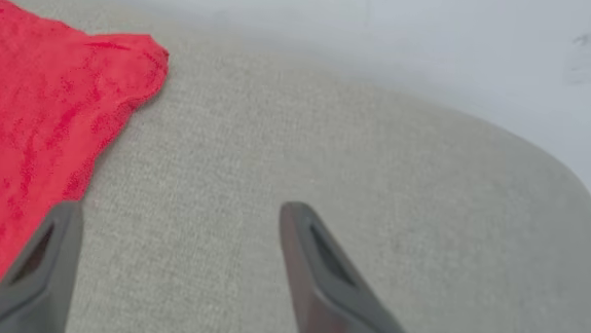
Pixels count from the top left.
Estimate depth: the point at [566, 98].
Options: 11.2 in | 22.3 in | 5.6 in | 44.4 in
22.3 in
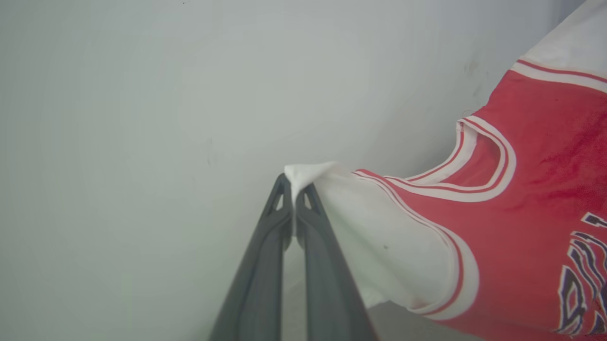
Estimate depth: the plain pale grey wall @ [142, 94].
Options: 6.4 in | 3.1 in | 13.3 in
13.3 in
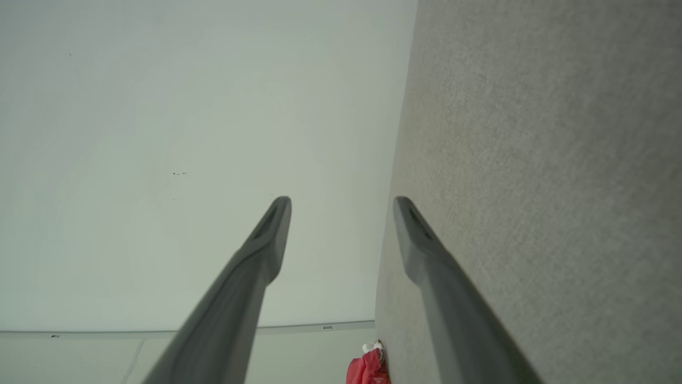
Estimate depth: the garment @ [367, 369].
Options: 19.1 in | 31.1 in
19.1 in
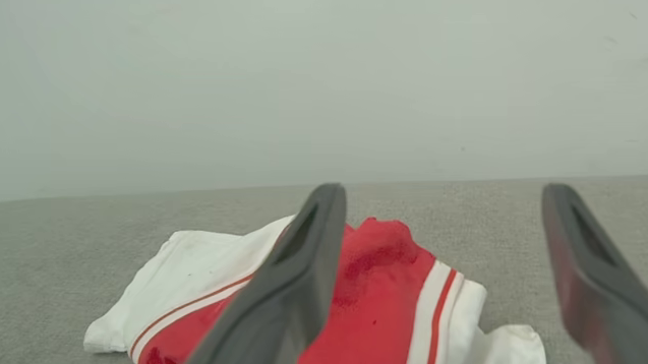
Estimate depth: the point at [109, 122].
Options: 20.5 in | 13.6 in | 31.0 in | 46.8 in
31.0 in
